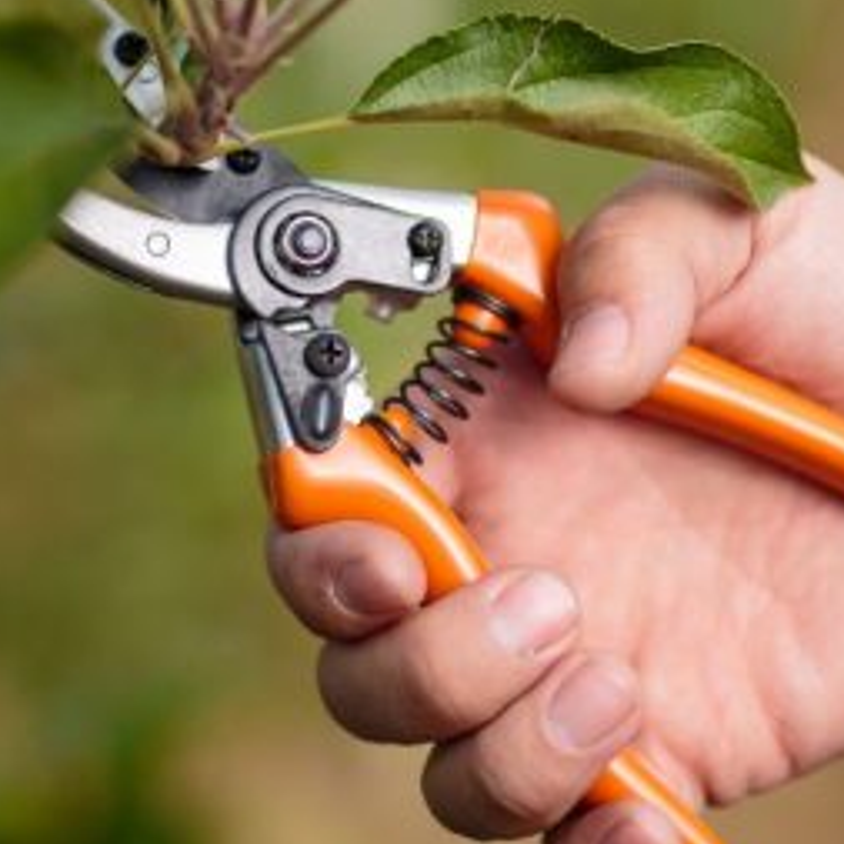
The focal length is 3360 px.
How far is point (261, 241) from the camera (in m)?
0.586
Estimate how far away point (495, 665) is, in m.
0.603
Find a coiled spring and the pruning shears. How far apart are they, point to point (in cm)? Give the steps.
Coiled spring: at (448, 371), depth ≈ 60.7 cm
Pruning shears: at (492, 305), depth ≈ 61.5 cm
Difference in the image plane ≈ 1.5 cm
Depth difference = 61.5 - 60.7 = 0.8 cm
Distance = √(difference in the image plane² + depth difference²) = √(1.5² + 0.8²) = 1.7 cm
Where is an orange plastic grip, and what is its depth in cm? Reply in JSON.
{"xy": [735, 398], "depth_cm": 62.7}
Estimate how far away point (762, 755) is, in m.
0.689
